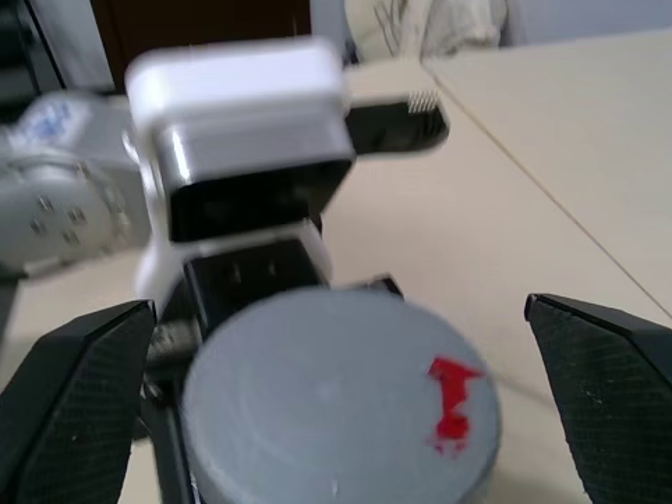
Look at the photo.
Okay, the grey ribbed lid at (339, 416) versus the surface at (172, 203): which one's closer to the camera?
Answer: The grey ribbed lid at (339, 416).
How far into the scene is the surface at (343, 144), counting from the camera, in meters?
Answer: 0.114 m.
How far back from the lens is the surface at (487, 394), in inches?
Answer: 3.2 in.
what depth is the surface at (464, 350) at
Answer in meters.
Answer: 0.087 m.
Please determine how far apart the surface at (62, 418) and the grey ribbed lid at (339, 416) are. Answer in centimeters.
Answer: 3.5 cm.
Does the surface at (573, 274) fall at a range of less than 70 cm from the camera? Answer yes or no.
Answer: Yes.
